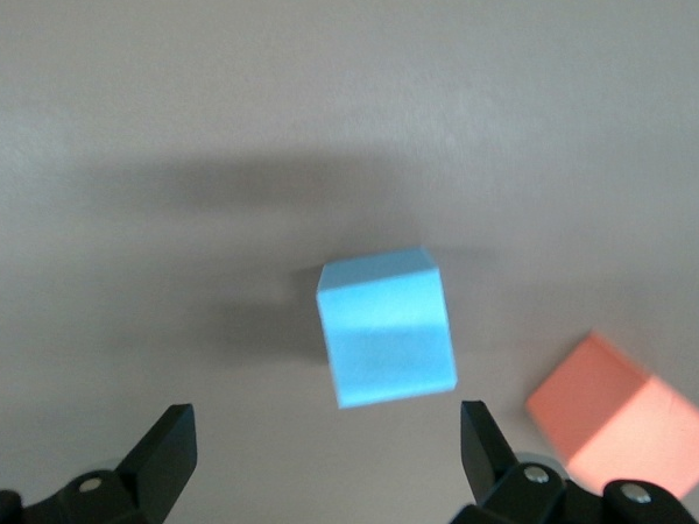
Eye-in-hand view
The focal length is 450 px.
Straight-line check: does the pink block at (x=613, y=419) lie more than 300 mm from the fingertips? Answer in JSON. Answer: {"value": false}
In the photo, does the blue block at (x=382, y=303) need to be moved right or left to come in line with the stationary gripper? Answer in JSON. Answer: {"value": "left"}
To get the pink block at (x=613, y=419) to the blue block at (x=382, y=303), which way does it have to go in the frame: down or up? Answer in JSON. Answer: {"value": "up"}
